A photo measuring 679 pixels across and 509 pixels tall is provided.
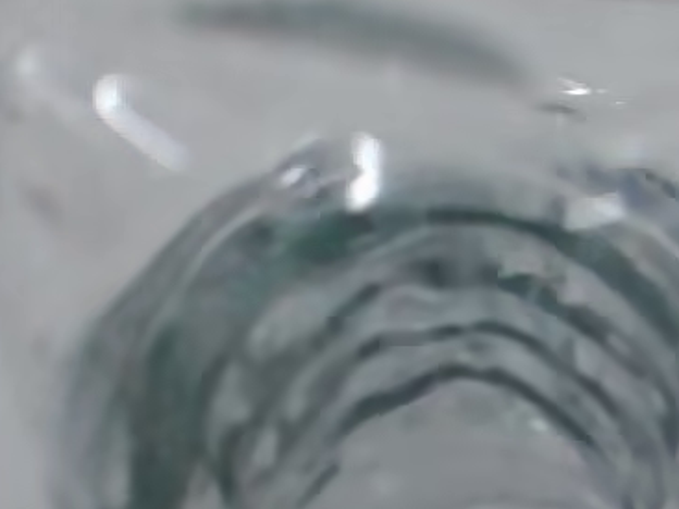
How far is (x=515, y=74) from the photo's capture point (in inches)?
13.69

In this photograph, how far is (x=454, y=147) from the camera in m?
0.316

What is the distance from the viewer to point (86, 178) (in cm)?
31.6

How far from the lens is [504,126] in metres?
0.324

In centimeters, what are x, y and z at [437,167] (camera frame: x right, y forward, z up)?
(3.3, 30.7, 3.0)

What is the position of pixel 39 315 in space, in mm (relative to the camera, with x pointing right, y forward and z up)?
(-85, 274, -18)

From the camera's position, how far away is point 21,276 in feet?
0.945

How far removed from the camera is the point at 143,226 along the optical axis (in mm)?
294

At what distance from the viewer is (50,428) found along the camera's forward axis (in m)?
0.240

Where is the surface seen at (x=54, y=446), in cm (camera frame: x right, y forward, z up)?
(-7.0, 23.5, -4.8)

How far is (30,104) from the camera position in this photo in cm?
35.2

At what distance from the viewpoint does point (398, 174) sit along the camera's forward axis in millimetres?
305
